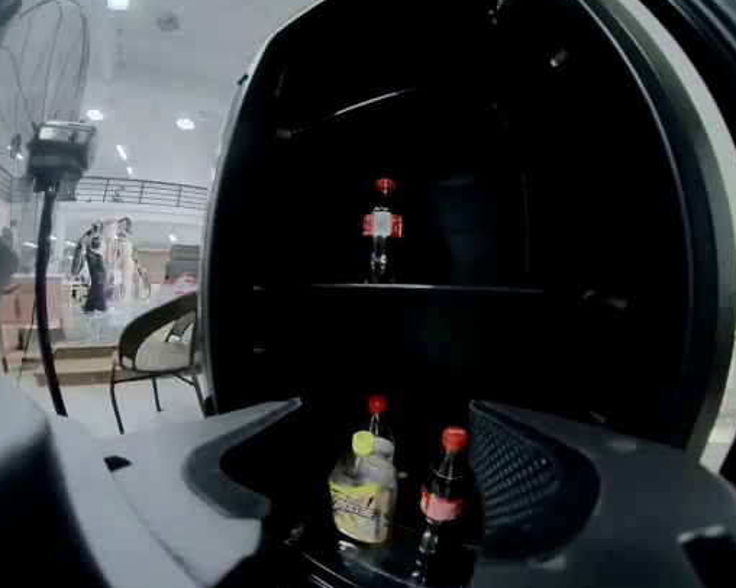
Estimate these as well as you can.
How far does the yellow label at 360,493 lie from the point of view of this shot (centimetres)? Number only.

25

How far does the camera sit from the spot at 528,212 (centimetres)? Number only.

34

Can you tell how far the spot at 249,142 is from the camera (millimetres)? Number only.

224

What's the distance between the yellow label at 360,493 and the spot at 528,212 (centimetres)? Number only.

56

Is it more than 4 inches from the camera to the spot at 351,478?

Yes

